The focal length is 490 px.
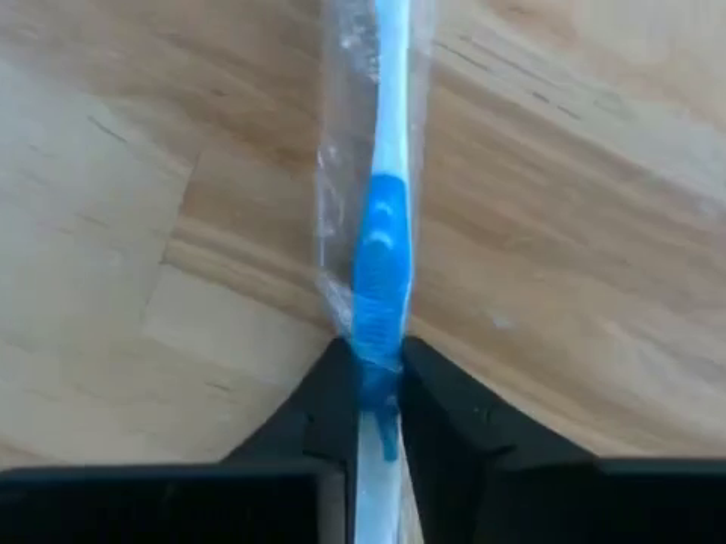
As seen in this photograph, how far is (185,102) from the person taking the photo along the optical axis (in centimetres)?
7.5

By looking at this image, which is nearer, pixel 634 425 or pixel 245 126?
pixel 245 126

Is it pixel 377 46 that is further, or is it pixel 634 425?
pixel 634 425

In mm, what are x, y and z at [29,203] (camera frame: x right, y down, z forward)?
(-53, -11, 75)

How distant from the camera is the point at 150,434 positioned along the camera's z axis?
89 millimetres

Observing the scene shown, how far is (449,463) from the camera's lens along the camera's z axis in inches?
2.69

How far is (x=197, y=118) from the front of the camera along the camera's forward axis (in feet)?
0.249

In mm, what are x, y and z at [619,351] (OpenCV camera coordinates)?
(51, 16, 99)

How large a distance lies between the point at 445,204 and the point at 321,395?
0.126 feet

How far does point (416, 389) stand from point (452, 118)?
0.150 feet

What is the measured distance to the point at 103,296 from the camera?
8.1 cm

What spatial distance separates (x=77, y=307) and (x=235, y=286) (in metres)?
0.027

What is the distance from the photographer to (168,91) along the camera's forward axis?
0.074 metres

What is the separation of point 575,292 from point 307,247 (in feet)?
0.168

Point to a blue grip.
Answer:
(381,280)

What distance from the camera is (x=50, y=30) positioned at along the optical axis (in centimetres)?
6.9

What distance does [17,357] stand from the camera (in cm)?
8.1
